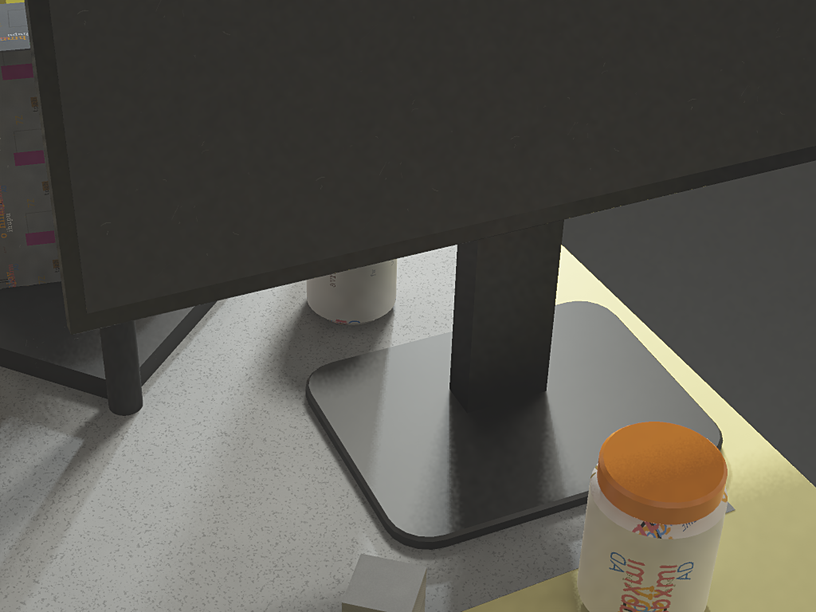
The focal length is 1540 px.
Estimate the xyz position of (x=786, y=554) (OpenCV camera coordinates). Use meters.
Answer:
(0.212, 0.139, 0.860)

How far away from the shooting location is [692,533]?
759 mm

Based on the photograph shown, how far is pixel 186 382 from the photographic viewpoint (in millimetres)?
967

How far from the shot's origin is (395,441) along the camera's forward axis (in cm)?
91.2

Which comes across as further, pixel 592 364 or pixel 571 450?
pixel 592 364

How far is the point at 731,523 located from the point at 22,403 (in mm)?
433

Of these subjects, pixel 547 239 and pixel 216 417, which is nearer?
pixel 547 239

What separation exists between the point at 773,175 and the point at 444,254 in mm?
1616

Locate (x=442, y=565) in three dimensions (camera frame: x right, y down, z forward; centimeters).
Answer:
(1.9, 14.3, 84.6)

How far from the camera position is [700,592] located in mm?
793

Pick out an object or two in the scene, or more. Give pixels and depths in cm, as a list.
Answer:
- monitor (406, 164): 79.5 cm

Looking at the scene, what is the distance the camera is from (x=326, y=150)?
2.524 feet

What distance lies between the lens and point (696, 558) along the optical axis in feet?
2.531

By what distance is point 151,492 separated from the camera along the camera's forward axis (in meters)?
0.886

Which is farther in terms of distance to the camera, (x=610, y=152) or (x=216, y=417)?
(x=216, y=417)

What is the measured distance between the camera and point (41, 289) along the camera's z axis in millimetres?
1016

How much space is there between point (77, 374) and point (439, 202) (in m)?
0.275

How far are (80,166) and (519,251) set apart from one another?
27.2 centimetres
